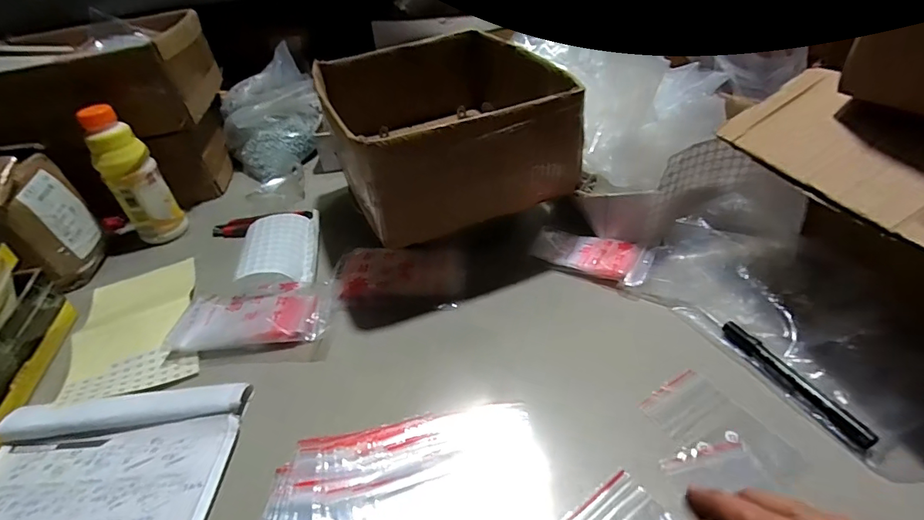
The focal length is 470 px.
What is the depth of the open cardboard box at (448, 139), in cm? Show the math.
Edge pixels: (336, 156), (584, 102)
Actual size across the line of sight ≈ 32.2 cm
Size in pixels = √((584 - 336)² + (156 - 102)²) = 254 px
Distance from the camera = focal length × actual size / size in pixels = 470 × 32.2 / 254 = 59.6 cm
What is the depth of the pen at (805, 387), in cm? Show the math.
Edge pixels: (724, 323), (873, 446)
Actual size across the line of sight ≈ 16.4 cm
Size in pixels = √((873 - 724)² + (446 - 323)²) = 193 px
Distance from the camera = focal length × actual size / size in pixels = 470 × 16.4 / 193 = 39.9 cm
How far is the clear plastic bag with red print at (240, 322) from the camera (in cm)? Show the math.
Edge pixels: (174, 327), (333, 310)
Actual size across the line of sight ≈ 17.9 cm
Size in pixels = √((333 - 174)² + (327 - 310)²) = 160 px
Distance from the camera = focal length × actual size / size in pixels = 470 × 17.9 / 160 = 52.6 cm
